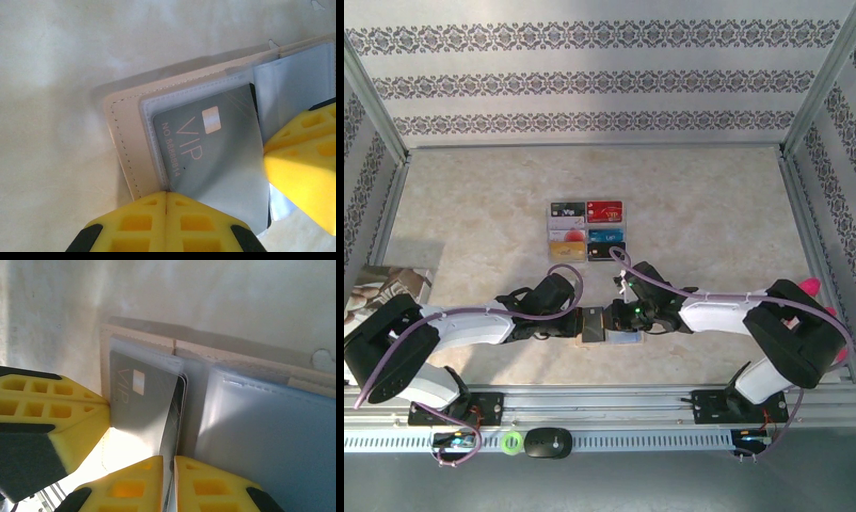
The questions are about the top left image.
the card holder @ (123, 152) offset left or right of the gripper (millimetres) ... 18 left
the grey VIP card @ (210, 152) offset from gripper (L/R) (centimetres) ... 2 right
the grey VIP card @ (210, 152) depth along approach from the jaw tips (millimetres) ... 15
